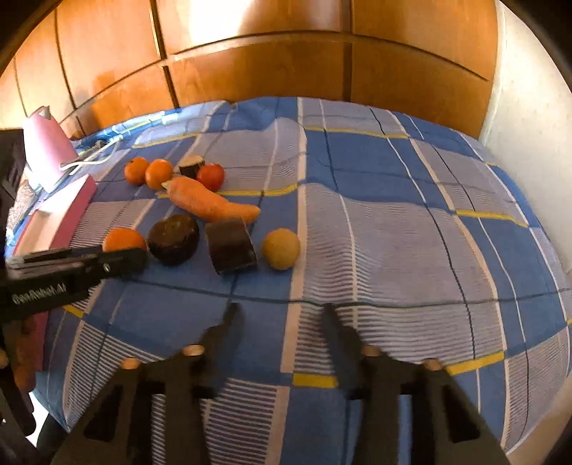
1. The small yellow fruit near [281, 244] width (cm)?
2.4 cm
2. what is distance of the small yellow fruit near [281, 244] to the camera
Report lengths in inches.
5.5 in
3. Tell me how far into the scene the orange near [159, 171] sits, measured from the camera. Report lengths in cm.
21.2 cm
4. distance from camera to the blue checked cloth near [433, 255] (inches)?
5.7 in
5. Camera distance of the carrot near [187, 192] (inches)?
7.0 in
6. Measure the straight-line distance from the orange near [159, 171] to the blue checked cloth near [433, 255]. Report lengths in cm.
28.5 cm
